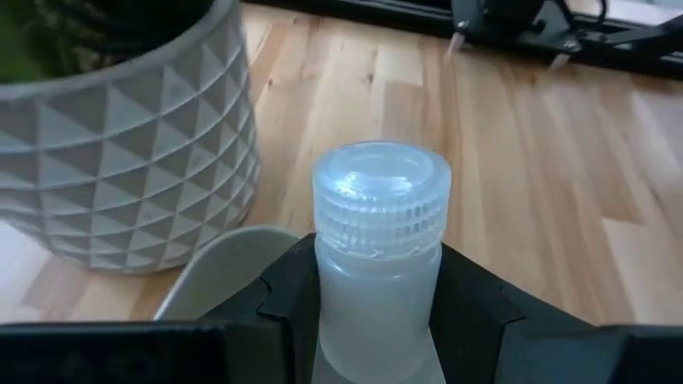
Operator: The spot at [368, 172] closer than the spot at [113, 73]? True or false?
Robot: True.
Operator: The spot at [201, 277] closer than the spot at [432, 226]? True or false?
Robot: False.
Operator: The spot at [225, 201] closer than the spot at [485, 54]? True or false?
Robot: True.
